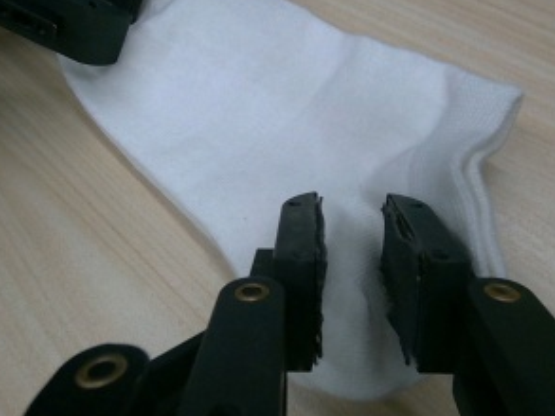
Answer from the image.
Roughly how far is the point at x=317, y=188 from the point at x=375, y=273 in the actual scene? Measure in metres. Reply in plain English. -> About 0.028 meters, straight-line.
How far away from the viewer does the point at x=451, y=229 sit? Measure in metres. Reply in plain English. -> The depth is 0.084 meters.
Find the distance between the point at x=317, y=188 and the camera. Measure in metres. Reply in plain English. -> Depth: 0.107 meters.
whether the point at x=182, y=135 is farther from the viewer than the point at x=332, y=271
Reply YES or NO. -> YES
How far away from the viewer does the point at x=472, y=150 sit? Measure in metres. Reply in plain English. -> Its depth is about 0.088 meters.
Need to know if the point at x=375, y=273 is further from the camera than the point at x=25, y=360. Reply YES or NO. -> NO
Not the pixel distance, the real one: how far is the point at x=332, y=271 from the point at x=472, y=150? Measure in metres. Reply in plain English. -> Roughly 0.042 meters in a straight line.
